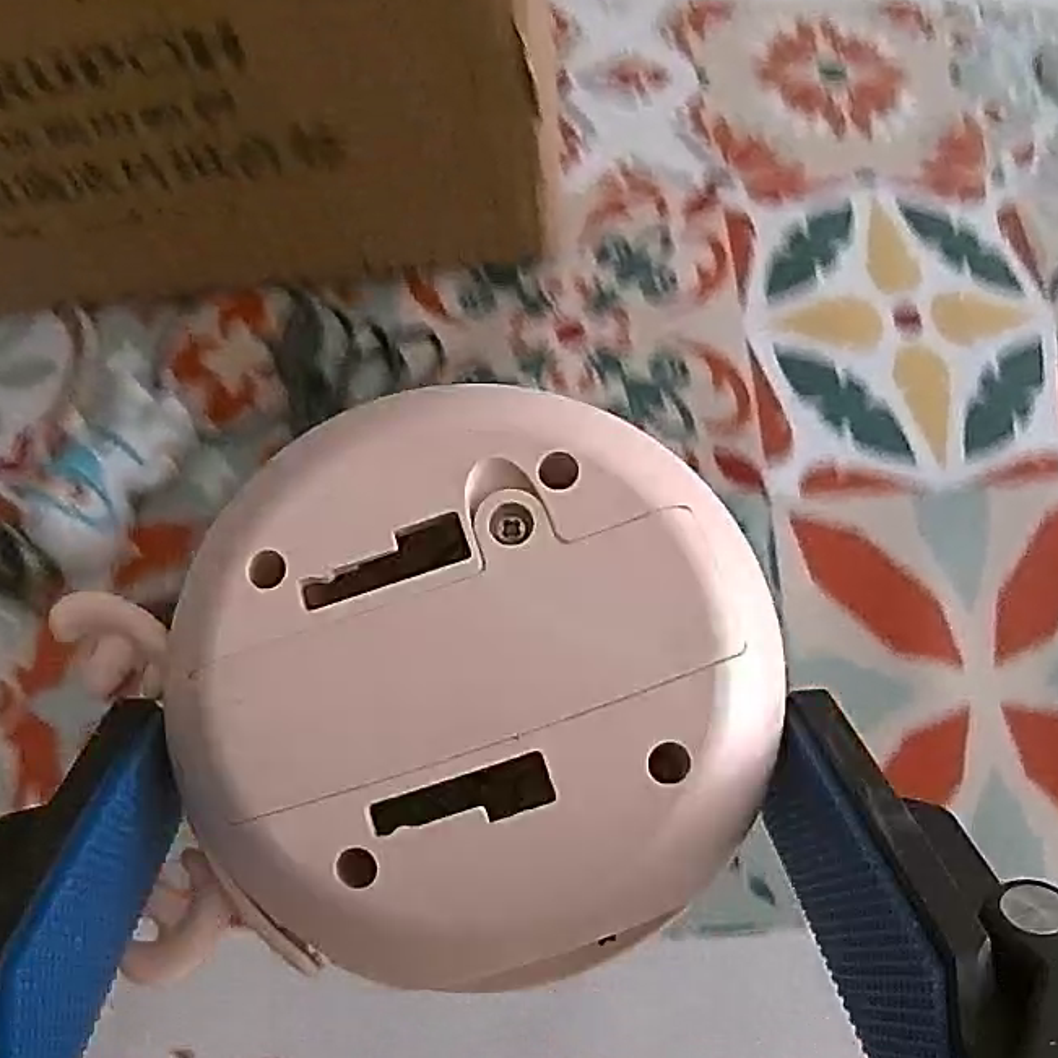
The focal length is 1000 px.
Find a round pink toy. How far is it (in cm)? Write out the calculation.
Pixel: (476, 686)
Edges: (175, 769), (774, 606)
Size in the image = √((774 - 175)² + (769 - 606)²) = 621 px
Actual size ≈ 6.6 cm
Depth = focal length × actual size / size in the image = 1000 × 6.6 / 621 = 10.6 cm
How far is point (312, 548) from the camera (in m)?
0.106
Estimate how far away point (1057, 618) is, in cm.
20.6
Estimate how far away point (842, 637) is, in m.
0.214
